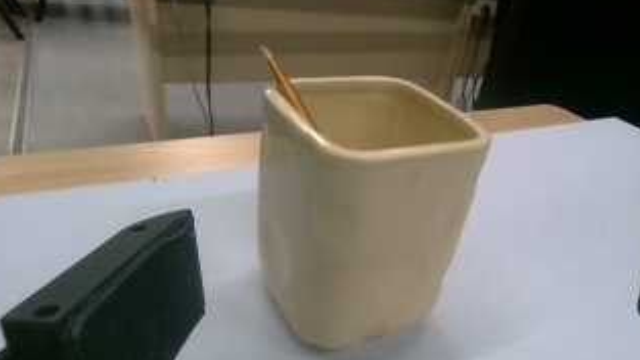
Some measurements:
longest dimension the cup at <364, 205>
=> Approx. 13.9 cm
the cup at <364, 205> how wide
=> Approx. 9.7 cm
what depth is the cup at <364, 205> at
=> Approx. 16.6 cm
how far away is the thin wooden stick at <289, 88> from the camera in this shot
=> Approx. 19.1 cm
